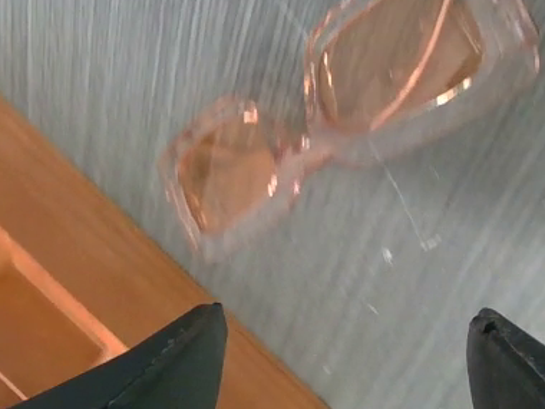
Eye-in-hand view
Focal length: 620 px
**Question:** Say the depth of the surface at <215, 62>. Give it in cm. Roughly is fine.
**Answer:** 23 cm

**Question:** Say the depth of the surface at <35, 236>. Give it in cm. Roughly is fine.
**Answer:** 26 cm

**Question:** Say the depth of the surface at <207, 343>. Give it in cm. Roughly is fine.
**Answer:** 13 cm

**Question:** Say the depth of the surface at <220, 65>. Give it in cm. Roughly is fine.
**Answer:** 23 cm

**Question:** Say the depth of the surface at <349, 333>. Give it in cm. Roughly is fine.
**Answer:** 25 cm

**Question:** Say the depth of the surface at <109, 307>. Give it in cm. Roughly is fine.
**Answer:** 25 cm

